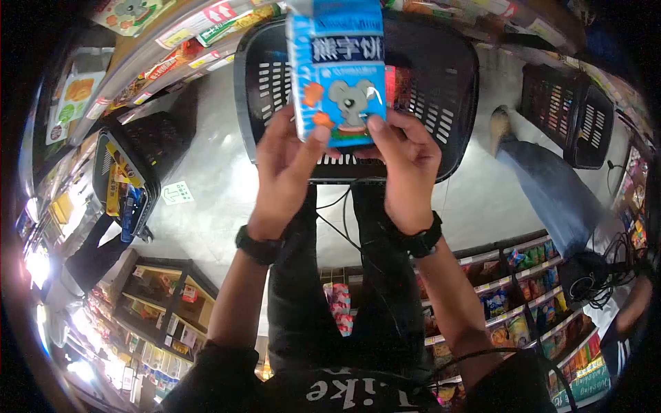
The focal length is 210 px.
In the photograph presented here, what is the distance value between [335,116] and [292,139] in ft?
0.195

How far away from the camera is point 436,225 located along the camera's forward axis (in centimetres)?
23.7

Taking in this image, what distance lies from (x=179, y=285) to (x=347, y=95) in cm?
187.9

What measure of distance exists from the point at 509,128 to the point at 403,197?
37.78 inches

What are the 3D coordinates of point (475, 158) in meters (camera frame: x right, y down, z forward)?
(0.681, -0.260, 0.879)

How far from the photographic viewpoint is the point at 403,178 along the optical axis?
0.655 ft

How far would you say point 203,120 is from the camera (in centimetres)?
76.2

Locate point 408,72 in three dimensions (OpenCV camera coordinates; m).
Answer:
(0.227, -0.452, 0.560)

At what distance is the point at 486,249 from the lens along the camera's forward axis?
4.069 feet

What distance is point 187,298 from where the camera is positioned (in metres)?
1.326

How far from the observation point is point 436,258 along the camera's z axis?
25.3 centimetres

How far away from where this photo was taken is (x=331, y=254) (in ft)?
4.629

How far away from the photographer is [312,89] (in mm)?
168

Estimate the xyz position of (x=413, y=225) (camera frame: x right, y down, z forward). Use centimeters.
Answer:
(8.4, 1.7, 22.8)

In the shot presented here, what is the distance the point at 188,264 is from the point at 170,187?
0.751m

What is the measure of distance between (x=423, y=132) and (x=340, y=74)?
110 millimetres

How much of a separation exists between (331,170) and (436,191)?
2.500ft

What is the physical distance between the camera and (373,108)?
0.594ft
